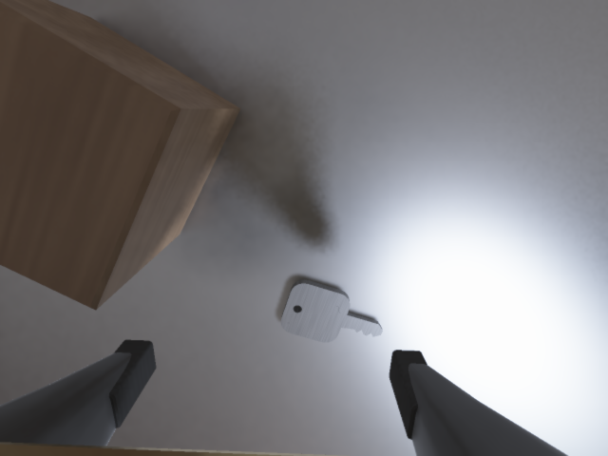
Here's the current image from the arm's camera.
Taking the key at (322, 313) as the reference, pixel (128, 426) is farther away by 0.035 meters.
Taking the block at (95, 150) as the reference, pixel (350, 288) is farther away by 0.076 meters.
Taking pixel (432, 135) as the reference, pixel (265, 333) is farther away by 0.034 meters.
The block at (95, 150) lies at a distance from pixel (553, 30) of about 0.144 meters.
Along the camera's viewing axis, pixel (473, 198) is 0.130 meters out.
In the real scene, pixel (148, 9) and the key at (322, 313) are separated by 0.134 meters, point to point.
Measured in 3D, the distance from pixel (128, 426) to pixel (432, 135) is 0.215 meters.
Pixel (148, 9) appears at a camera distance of 0.112 meters.
